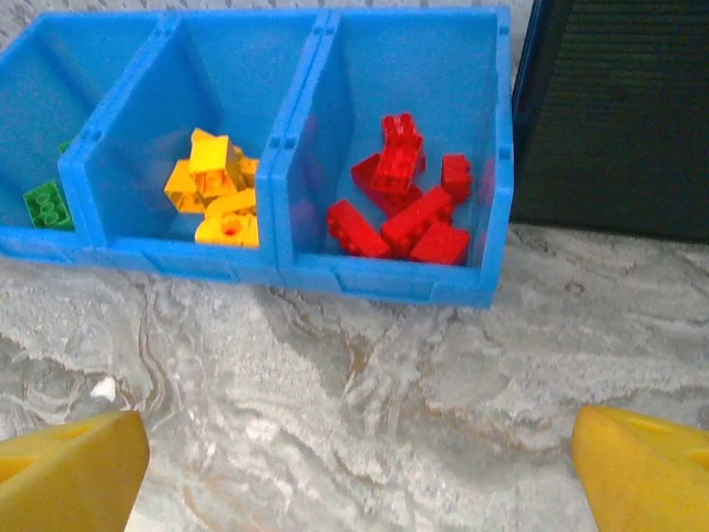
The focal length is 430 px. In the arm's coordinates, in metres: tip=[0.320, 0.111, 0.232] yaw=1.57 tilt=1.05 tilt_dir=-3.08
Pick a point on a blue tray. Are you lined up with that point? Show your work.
Blue tray: at (299, 83)
Spot straight below the gripper: (399, 515)
Error right in the picture ≈ -0.052 m
Error up in the picture ≈ 0.277 m
Picture right, in the arm's axes = (cos(yaw), sin(yaw)) = (cos(1.57), sin(1.57)) = (0.001, 1.000)
Picture up, in the arm's axes = (-sin(yaw), cos(yaw)) = (-1.000, 0.001)
Move = error right × picture right + error up × picture up = -0.052 × (0.001, 1.000) + 0.277 × (-1.000, 0.001) = (-0.277, -0.052) m
Target = tip + move = (0.320, 0.111) + (-0.277, -0.052) = (0.043, 0.059) m
Distance to move = √((-0.277)² + (-0.052)²) = 0.282 m
Lined up (within 0.02 m)? 0.282 ≥ 0.02, so no
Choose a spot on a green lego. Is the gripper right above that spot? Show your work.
Green lego: at (45, 202)
Spot straight below the gripper: (399, 515)
Error right in the picture ≈ -0.321 m
Error up in the picture ≈ 0.265 m
Picture right, in the arm's axes = (cos(yaw), sin(yaw)) = (cos(1.57), sin(1.57)) = (0.001, 1.000)
Picture up, in the arm's axes = (-sin(yaw), cos(yaw)) = (-1.000, 0.001)
Move = error right × picture right + error up × picture up = -0.321 × (0.001, 1.000) + 0.265 × (-1.000, 0.001) = (-0.265, -0.321) m
Target = tip + move = (0.320, 0.111) + (-0.265, -0.321) = (0.055, -0.210) m
Distance to move = √((-0.265)² + (-0.321)²) = 0.416 m
Lined up (within 0.02 m)? 0.416 ≥ 0.02, so no
